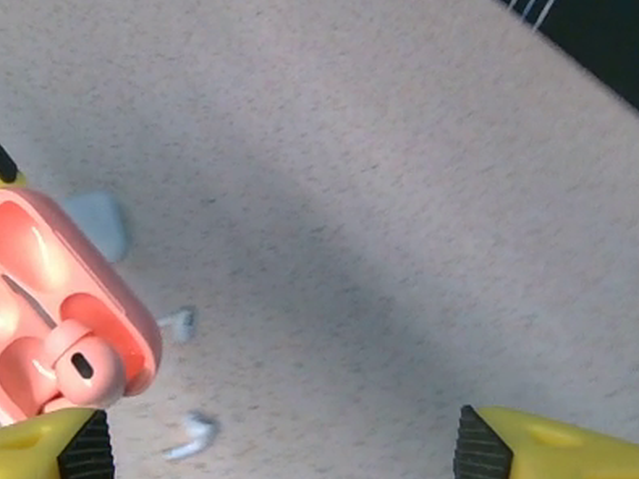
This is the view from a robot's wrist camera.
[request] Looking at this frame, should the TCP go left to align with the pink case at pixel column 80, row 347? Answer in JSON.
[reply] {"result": true}
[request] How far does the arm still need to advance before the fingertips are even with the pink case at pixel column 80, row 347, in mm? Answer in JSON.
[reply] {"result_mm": 45}
